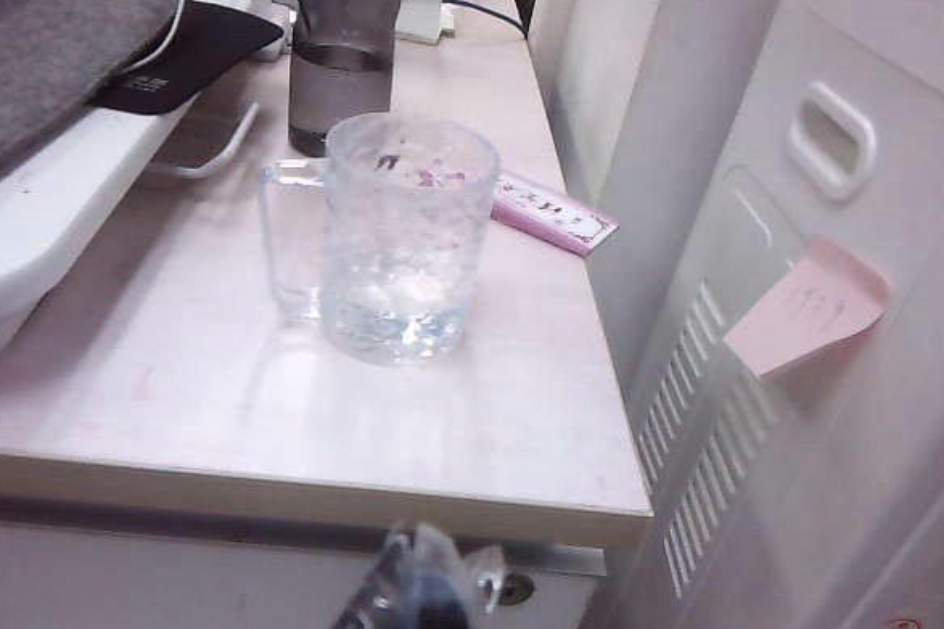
Looking down the gripper's axis, the fingertips are behind the smoky-grey bottle seen at (348, 16) by forty-two centimetres.
The horizontal offset in the image from the tool tip to the pink strip seen at (547, 214) is five centimetres to the right.
To be in line with the smoky-grey bottle seen at (348, 16), the fingertips should slide eight centimetres to the left.
Measured along the approach axis, the fingertips are short of the pink strip seen at (547, 214) by thirty-eight centimetres.
